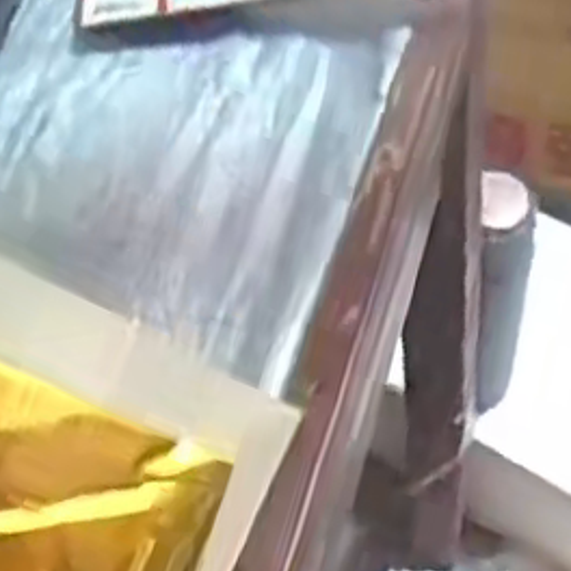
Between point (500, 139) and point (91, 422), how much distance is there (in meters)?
0.930

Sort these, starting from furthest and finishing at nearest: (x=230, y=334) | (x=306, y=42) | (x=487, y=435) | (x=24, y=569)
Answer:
1. (x=487, y=435)
2. (x=306, y=42)
3. (x=230, y=334)
4. (x=24, y=569)

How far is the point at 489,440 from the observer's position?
1.019m

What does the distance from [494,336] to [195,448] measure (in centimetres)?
58.7

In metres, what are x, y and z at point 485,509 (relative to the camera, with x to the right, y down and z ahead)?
(0.181, 0.202, 1.112)

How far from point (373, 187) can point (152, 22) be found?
0.446 ft

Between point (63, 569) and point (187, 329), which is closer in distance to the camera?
point (63, 569)

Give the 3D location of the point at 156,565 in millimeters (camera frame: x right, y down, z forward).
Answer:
(-33, 71, 323)

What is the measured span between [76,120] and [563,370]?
2.069ft

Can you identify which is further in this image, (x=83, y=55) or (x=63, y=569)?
(x=83, y=55)

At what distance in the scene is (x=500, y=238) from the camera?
85.0cm

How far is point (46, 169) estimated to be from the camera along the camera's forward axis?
50.1cm

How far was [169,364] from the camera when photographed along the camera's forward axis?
33.3 cm

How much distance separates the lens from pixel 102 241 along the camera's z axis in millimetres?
481

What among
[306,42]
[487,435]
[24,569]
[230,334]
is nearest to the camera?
[24,569]

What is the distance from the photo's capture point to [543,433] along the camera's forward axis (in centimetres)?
101.2

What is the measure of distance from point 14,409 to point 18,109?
23.8 centimetres

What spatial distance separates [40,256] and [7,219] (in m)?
0.021

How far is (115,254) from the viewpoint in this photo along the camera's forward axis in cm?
47.8

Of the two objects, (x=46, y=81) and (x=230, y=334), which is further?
(x=46, y=81)

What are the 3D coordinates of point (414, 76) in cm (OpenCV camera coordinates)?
(5.2, -8.5, 49.7)

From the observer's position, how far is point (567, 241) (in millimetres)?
1108

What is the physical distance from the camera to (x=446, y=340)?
2.645 ft
